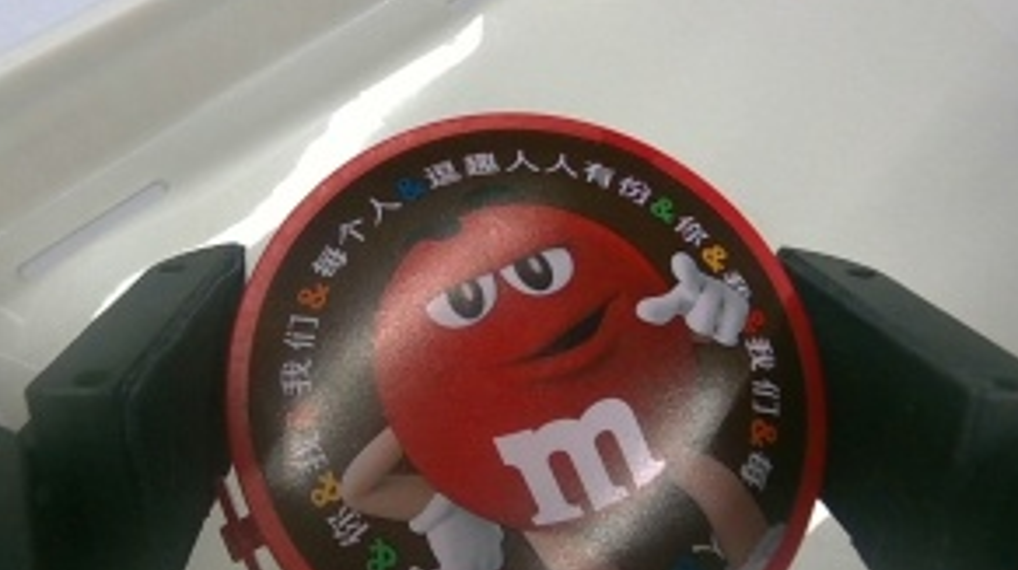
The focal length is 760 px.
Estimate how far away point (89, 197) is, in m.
0.164
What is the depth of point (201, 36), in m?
0.156
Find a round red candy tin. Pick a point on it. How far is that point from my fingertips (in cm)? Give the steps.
Where the fingertips would meet: pixel (522, 332), depth ≈ 11.2 cm
Round red candy tin: pixel (529, 414), depth ≈ 7.7 cm
Forward = object depth − fingertip depth = 7.7 − 11.2 = -3.5 cm
Right of the fingertips ≈ -0.2 cm
Down from the fingertips ≈ 0.8 cm
Total distance = √(forward² + right² + down²) = √((-3.5)² + (-0.2)² + 0.8²) = 3.6 cm
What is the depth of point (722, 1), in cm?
20.6
